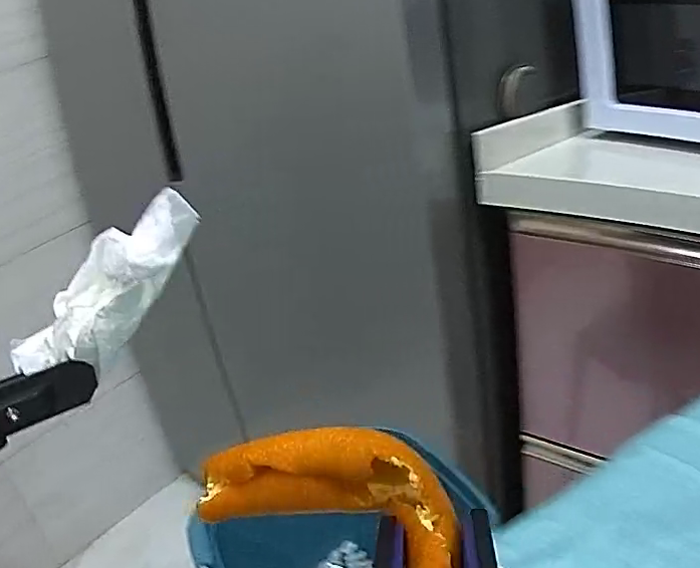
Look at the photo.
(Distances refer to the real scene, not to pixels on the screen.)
**Question:** Could you work out the distance between the spot at [639, 294] and the spot at [61, 3]? Answer in a sentence.
**Answer:** In the real scene, the spot at [639, 294] and the spot at [61, 3] are separated by 117.4 centimetres, point to point.

**Question:** Compute the depth of the spot at [400, 341] in camera coordinates. Answer in a sentence.
**Answer:** The spot at [400, 341] appears at a camera distance of 79.3 centimetres.

**Question:** Figure out the depth difference between the spot at [74, 422] and the closer spot at [395, 65]
Answer in a sentence.
**Answer:** Along the optical axis, the spot at [74, 422] is offset behind the spot at [395, 65] by 77.6 centimetres.

**Question:** Can you see whether the spot at [209, 138] or the spot at [606, 226] is farther from the camera? Answer in a sentence.
**Answer:** Comparing the spot at [209, 138] with the spot at [606, 226], the object at greater depth is the spot at [209, 138].

**Question:** Could you check which is nearer to the camera, the spot at [61, 3] or the spot at [639, 294]? Answer in a sentence.
**Answer:** Between the spot at [639, 294] and the spot at [61, 3], the nearer to the camera turns out to be the spot at [639, 294].

